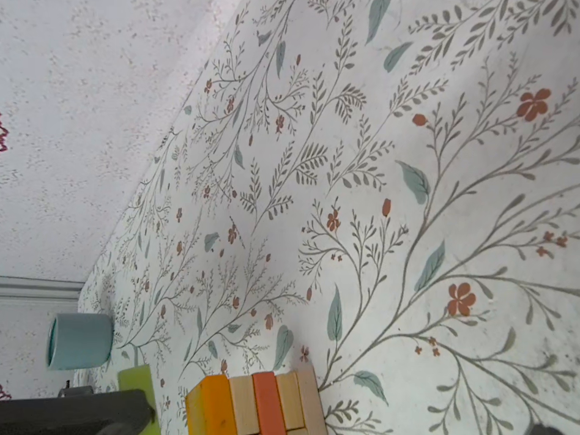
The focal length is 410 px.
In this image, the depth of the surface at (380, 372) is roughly 0.223 meters.
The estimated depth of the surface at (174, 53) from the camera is 0.555 meters.
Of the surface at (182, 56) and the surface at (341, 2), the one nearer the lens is the surface at (341, 2).
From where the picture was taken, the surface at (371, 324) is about 0.235 meters away.
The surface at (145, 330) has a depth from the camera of 0.546 meters.
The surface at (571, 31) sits 0.165 meters from the camera.
